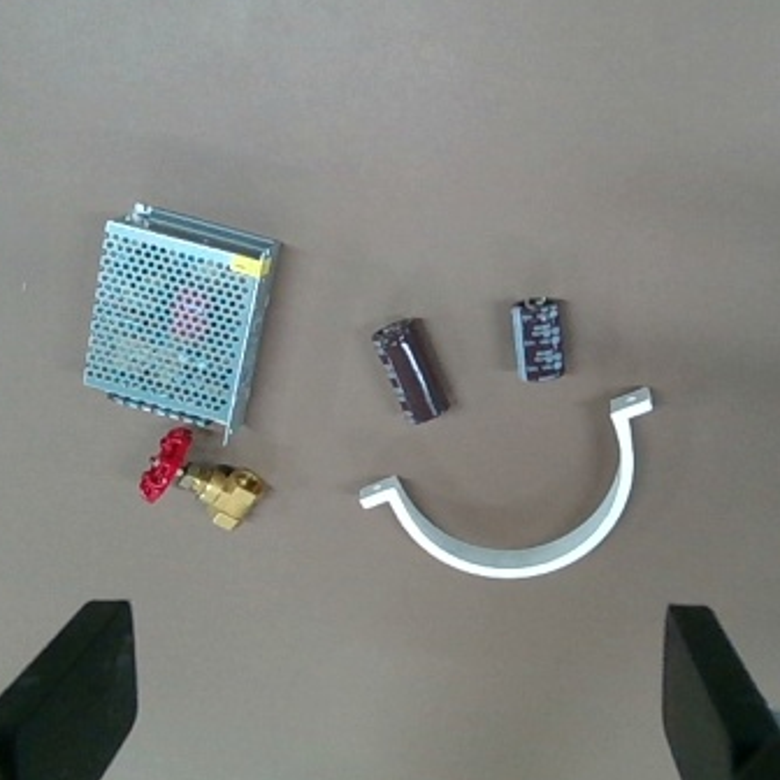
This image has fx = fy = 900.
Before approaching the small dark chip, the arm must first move 6 centimeters right and 1 centimeter up.
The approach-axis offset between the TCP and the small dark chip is 39 centimeters.
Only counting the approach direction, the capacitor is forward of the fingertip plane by 40 centimeters.
